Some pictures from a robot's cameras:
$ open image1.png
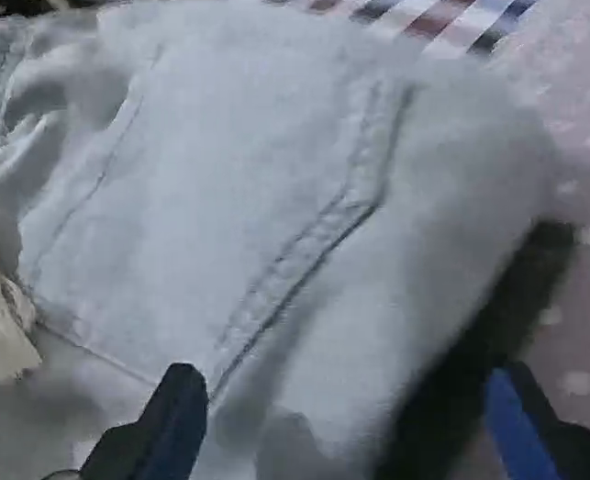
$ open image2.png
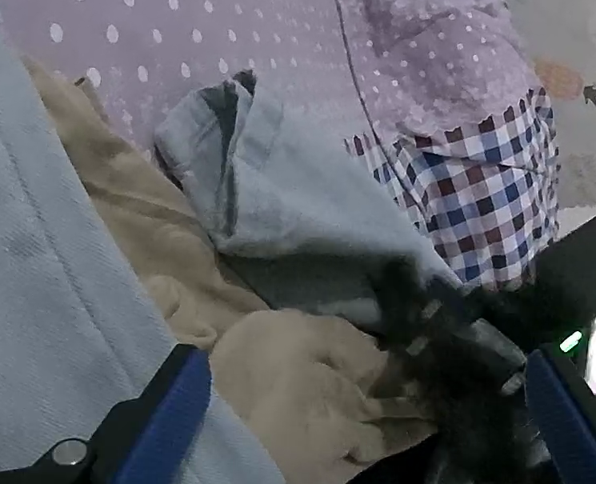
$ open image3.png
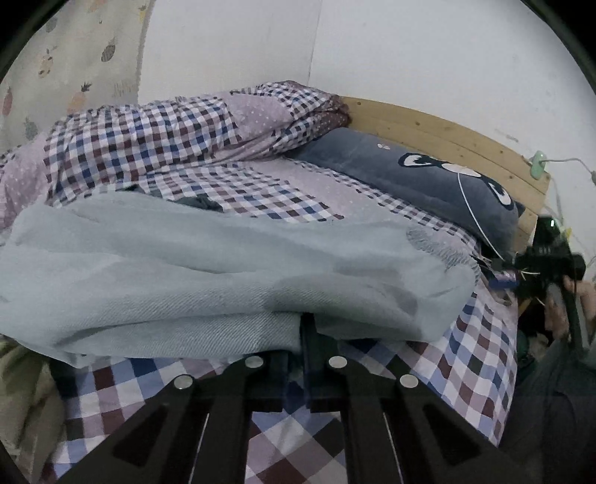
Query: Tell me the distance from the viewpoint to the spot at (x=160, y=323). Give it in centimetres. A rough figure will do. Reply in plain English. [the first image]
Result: About 16 centimeters.
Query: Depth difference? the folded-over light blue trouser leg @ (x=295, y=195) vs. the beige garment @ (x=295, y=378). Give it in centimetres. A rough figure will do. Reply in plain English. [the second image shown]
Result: Estimated 5 centimeters.
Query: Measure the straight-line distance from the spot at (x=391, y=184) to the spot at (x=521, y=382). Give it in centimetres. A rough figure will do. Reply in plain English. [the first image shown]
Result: roughly 7 centimeters
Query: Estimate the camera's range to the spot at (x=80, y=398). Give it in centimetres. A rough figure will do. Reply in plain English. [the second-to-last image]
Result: The spot at (x=80, y=398) sits about 11 centimeters away.
